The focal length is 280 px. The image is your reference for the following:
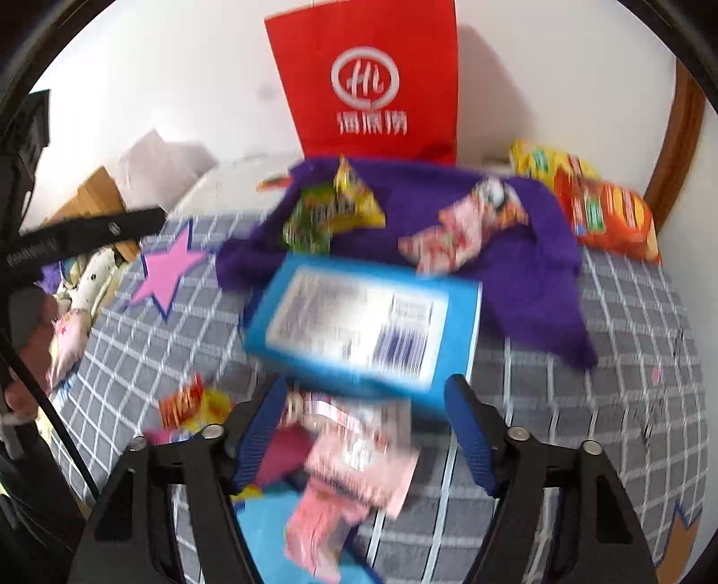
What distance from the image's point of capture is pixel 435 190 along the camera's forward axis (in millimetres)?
329

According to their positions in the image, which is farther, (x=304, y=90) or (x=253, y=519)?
(x=304, y=90)

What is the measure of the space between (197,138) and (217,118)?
85 millimetres

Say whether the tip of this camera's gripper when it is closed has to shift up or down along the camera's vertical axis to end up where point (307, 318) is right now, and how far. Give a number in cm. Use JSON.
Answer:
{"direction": "up", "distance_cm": 2.8}

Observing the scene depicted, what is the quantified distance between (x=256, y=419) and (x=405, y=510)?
14.5 cm

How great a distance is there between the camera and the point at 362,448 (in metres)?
0.167

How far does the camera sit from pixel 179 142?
468mm

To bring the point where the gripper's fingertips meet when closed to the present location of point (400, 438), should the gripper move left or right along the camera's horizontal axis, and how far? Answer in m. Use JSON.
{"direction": "right", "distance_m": 0.021}

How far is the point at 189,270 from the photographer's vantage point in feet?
1.043

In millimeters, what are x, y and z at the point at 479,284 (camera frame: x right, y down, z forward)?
(110, -21, 248)

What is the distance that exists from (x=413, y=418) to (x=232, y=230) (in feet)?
1.080

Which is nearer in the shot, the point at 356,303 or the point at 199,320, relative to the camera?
the point at 356,303

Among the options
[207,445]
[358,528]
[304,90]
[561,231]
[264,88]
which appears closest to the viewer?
[207,445]

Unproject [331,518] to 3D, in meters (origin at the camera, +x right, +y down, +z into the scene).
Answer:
(-0.021, 0.137, 0.139)

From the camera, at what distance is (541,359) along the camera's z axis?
20.4 centimetres

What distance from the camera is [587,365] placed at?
187 millimetres

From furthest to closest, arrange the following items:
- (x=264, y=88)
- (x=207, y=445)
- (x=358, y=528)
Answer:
1. (x=264, y=88)
2. (x=358, y=528)
3. (x=207, y=445)

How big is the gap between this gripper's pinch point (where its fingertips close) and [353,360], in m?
0.038

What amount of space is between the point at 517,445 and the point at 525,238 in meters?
0.279

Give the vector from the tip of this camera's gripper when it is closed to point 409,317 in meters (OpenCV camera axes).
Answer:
(0.028, -0.029, 0.046)

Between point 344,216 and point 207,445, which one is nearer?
point 207,445

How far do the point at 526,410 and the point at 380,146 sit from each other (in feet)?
1.165

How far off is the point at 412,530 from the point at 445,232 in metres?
0.276

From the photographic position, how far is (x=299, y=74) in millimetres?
254

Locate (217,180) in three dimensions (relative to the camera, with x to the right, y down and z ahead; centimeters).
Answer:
(-29.3, -25.0, 45.6)

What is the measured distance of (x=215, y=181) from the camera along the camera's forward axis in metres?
0.457

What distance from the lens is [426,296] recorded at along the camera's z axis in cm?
18.3
